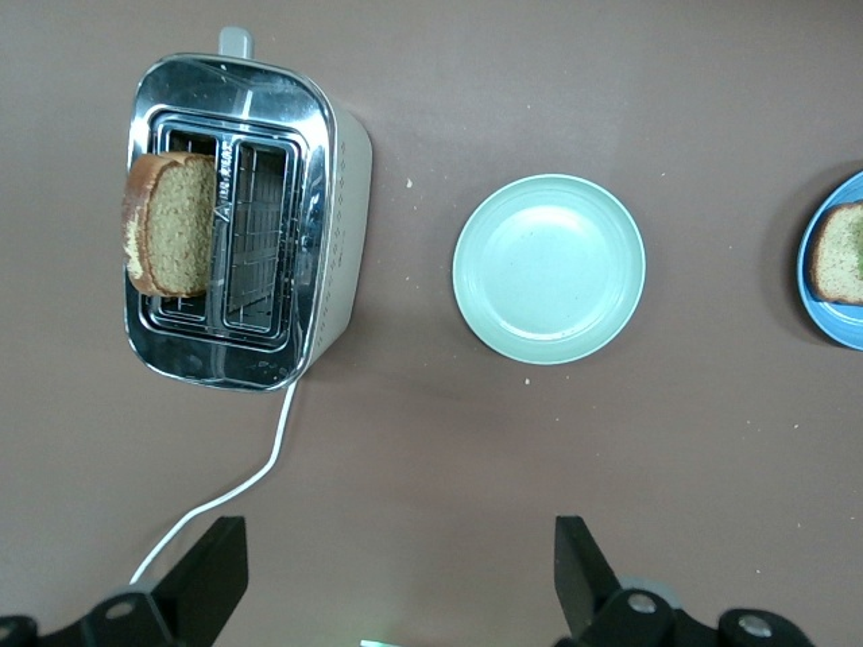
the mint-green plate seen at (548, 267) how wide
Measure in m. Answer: Around 0.200 m.
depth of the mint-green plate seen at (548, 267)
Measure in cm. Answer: Around 55.9 cm.
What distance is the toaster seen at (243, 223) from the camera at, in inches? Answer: Around 15.8 in.
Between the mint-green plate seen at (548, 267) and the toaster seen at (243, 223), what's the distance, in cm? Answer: Around 31.1 cm.
